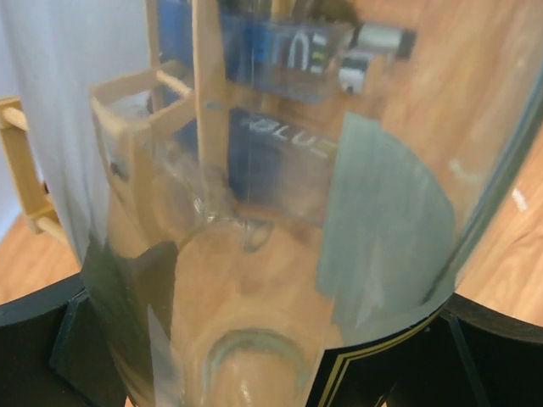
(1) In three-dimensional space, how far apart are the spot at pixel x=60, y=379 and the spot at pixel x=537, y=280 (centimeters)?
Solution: around 37.8 cm
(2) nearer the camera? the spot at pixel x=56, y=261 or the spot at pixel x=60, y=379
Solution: the spot at pixel x=60, y=379
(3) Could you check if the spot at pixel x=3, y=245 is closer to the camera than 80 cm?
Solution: yep
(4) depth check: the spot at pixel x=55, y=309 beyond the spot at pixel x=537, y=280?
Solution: nope
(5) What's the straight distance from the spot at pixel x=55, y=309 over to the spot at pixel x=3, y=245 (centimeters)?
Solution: around 64.2 cm
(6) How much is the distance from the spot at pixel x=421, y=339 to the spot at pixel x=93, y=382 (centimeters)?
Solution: around 7.9 cm
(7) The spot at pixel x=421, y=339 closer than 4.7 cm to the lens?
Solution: nope
